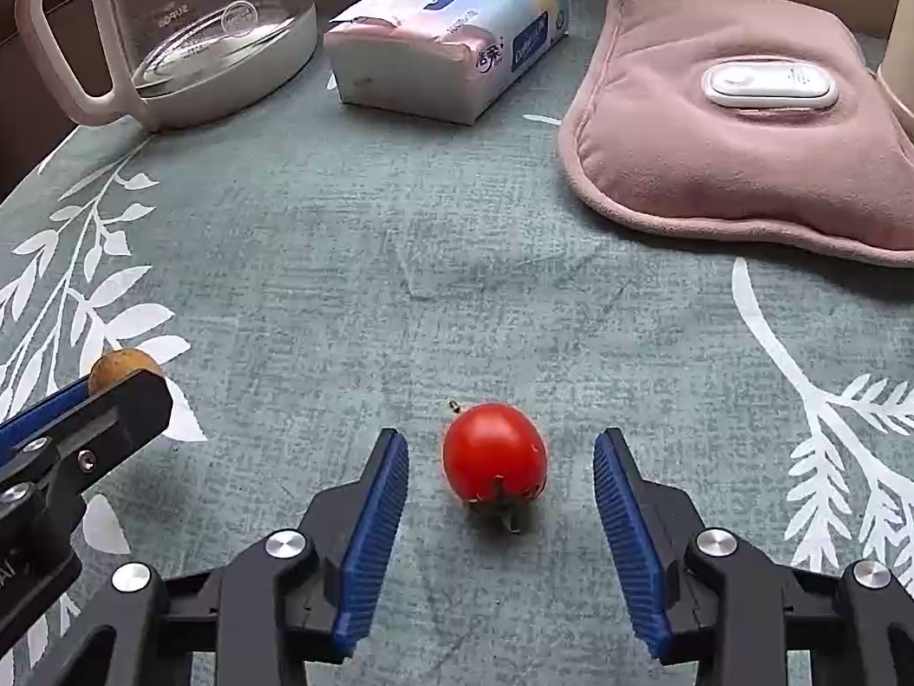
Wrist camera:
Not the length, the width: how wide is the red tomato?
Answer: Roughly 1.0in.
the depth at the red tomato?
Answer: Roughly 4.8in from the viewpoint.
